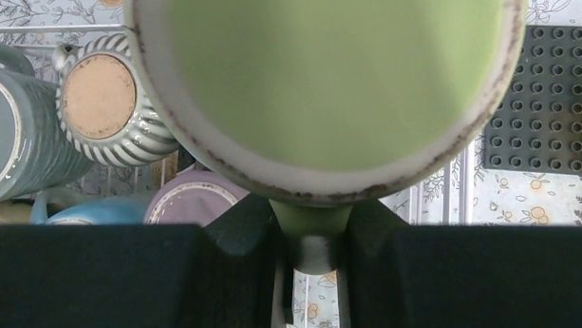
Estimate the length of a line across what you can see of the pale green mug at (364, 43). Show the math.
Real span ≈ 6.0 cm
Opposite edges: (129, 43), (522, 43)
Span in pixels = 522 - 129 = 393 px
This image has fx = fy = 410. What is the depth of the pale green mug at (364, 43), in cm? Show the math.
Depth = focal length · real span / span in pixels = 410 · 6.0 / 393 = 6.3 cm
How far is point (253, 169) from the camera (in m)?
0.064
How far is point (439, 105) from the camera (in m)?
0.063
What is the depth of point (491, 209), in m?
0.356
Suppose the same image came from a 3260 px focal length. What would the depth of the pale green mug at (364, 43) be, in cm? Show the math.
Depth = focal length · real span / span in pixels = 3260 · 6.0 / 393 = 49.8 cm
